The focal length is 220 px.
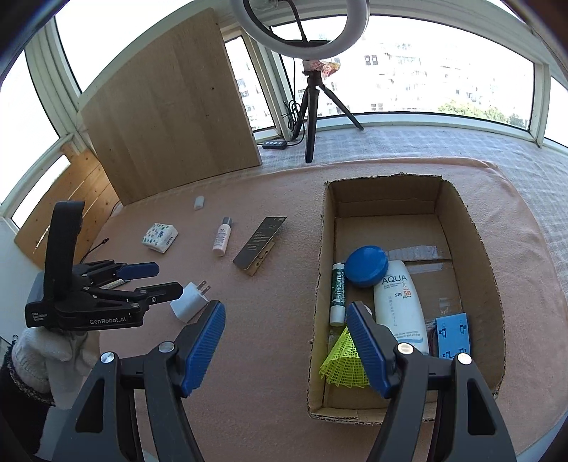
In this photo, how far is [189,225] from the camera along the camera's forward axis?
1.328ft

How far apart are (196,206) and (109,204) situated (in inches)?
20.83

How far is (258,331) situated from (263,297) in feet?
0.144

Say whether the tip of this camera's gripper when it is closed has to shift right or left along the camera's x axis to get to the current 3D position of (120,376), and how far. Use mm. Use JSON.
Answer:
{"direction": "left", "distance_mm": 64}

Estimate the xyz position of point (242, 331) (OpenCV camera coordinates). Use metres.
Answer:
(-0.051, 0.101, 0.245)

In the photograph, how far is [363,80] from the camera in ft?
1.352

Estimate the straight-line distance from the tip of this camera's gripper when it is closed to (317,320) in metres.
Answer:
0.053

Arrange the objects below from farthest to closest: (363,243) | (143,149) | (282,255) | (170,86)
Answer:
(143,149)
(170,86)
(282,255)
(363,243)

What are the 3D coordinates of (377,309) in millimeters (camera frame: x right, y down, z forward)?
(89, 60, 192)

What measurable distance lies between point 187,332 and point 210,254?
0.880 ft

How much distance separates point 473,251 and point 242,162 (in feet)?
1.540

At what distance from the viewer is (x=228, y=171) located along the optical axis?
494 millimetres

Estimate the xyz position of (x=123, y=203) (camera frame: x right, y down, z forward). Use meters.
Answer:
(-0.580, -0.153, 0.616)

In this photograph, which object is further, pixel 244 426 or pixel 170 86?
pixel 170 86

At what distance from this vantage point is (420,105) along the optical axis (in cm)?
41.7

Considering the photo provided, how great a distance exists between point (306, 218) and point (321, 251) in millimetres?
128

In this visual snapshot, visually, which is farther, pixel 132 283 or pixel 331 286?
pixel 132 283

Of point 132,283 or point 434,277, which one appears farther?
point 132,283

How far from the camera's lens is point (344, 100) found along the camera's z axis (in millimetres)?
465

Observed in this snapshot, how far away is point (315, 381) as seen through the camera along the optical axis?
5.87 inches

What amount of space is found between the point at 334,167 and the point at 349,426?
0.401m

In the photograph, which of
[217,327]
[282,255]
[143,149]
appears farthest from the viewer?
[143,149]

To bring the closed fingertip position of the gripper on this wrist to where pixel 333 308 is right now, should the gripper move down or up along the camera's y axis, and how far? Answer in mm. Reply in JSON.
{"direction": "down", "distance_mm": 26}

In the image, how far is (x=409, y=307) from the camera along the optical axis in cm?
17.4

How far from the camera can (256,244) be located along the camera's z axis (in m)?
0.309

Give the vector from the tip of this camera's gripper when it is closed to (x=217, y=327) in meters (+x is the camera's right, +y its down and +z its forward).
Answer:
(-0.035, 0.004, -0.029)

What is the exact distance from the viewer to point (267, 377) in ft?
0.666
